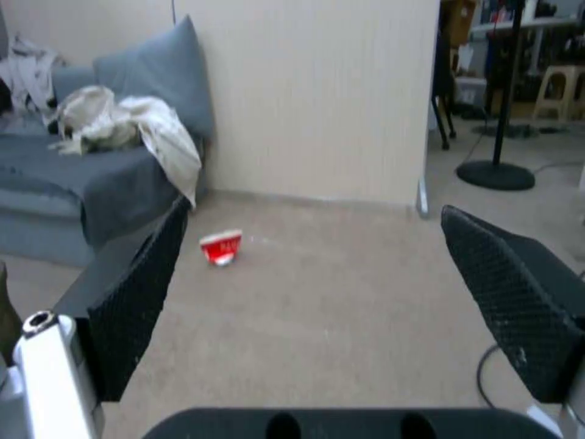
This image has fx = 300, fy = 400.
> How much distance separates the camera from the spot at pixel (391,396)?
0.65 metres
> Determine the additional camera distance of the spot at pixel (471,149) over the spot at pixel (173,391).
1.64 metres
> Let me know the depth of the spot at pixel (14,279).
1.10 metres
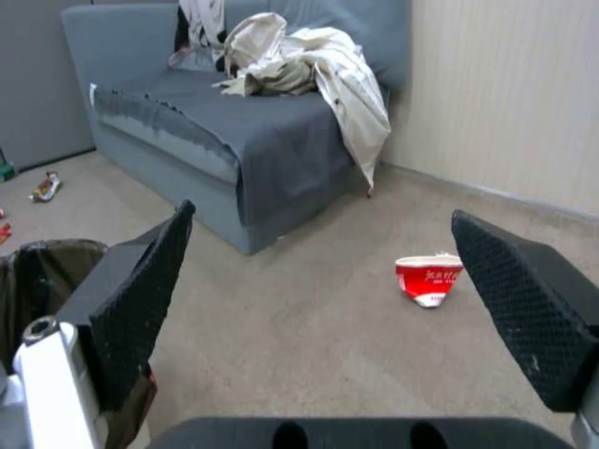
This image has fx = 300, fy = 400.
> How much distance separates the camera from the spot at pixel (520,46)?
0.93 metres
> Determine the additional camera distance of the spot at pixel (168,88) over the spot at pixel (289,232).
0.23 metres
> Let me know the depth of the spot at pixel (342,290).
0.74 metres
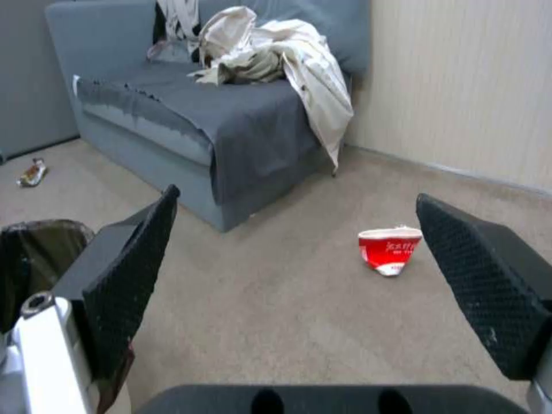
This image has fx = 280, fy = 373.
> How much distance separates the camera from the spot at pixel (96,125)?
1.39 metres
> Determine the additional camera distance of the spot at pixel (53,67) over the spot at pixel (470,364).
1.03 metres
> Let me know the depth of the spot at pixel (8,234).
0.42 metres
